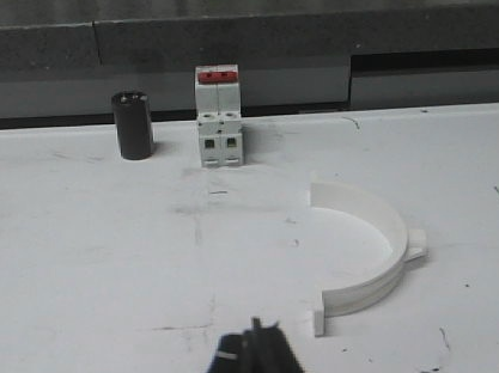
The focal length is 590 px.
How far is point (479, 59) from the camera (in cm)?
55.8
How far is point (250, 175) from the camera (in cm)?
47.4
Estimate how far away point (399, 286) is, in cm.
35.8
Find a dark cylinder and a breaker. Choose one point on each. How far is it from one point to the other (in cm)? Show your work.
Dark cylinder: at (129, 104), depth ~ 47.6 cm
Breaker: at (217, 83), depth ~ 46.4 cm
Difference across the image ~ 7.2 cm
Depth difference = 47.6 - 46.4 = 1.2 cm
Distance = sqrt(difference across the image**2 + depth difference**2) = sqrt(7.2**2 + 1.2**2) = 7.3 cm
